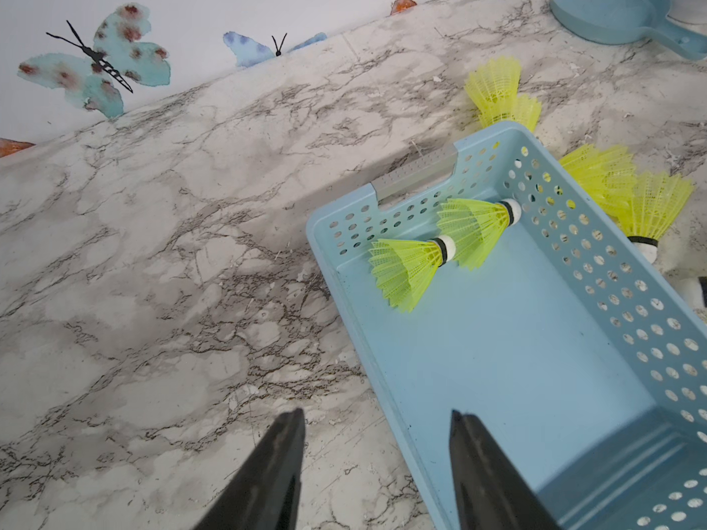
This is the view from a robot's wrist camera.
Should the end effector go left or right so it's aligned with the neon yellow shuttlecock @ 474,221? right
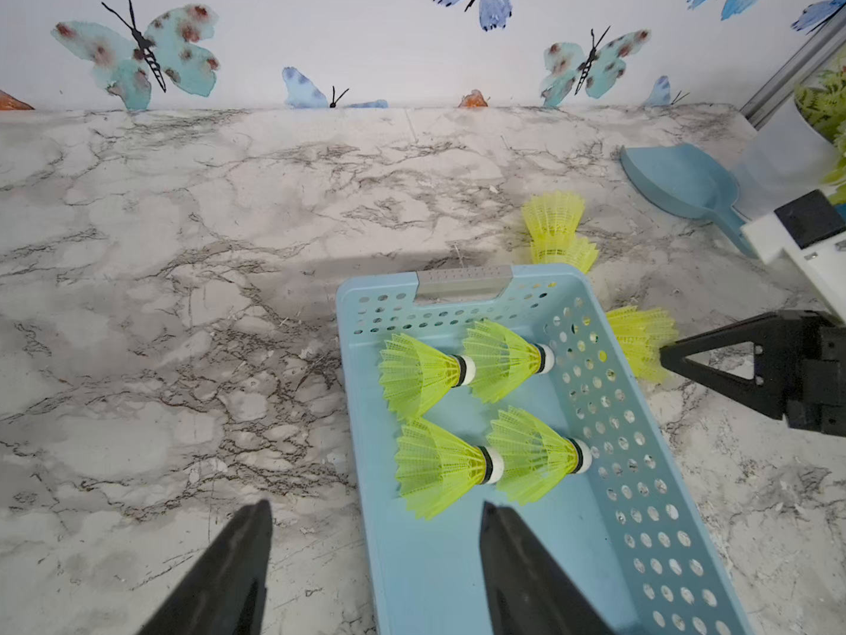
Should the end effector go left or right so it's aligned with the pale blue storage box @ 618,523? right
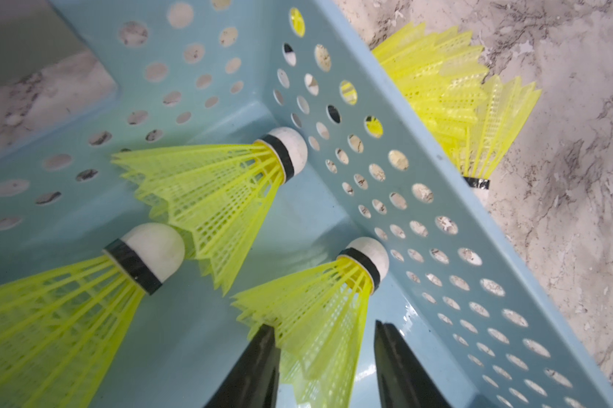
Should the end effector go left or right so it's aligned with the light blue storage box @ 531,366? right
